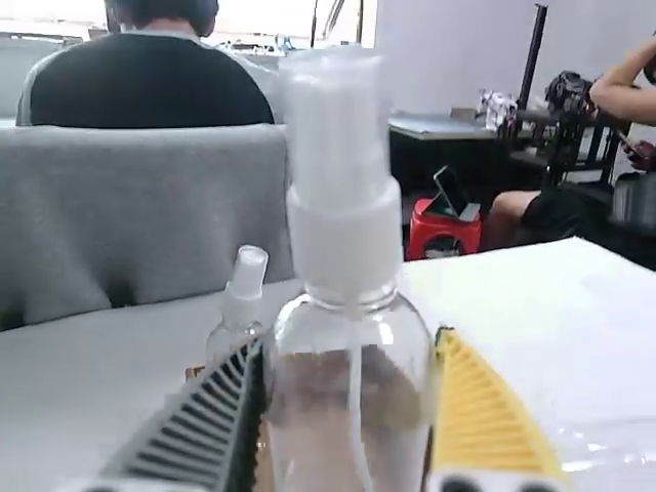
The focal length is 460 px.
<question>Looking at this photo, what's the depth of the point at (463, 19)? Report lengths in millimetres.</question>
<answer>Estimated at 2296 millimetres.</answer>
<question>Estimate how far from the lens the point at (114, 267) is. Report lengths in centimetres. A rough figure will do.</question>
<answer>Depth: 46 centimetres.</answer>
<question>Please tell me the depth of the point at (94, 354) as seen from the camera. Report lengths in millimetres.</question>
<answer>Somewhere near 430 millimetres.</answer>
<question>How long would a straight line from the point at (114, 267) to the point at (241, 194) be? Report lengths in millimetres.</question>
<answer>Around 146 millimetres.</answer>
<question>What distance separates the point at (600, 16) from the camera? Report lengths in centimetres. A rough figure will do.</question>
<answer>223 centimetres.</answer>
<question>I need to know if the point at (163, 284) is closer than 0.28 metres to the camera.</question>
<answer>nope</answer>
